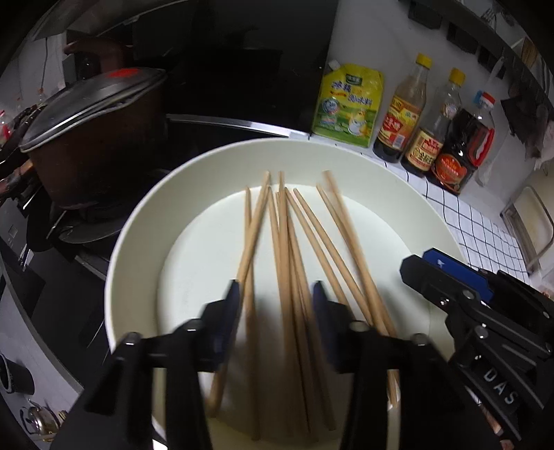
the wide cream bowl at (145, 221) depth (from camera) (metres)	0.142
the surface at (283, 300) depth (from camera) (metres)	0.162
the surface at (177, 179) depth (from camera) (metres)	0.165
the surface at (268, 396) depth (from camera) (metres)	0.117
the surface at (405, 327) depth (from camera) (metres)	0.159
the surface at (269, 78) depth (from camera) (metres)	0.314
